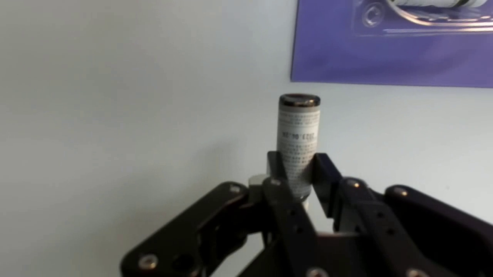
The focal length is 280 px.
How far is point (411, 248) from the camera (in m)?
0.080
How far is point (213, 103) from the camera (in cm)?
26.9
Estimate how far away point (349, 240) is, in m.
0.095
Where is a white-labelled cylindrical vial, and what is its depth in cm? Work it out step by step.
Position in the image: (298, 119)
Edge pixels: (277, 145), (316, 148)
Apparent span = √((316 − 277)² + (148 − 145)²) = 39 px
Physical span ≈ 2.3 cm
Distance = focal length × physical span ÷ apparent span = 280 × 2.3 ÷ 39 = 16.5 cm
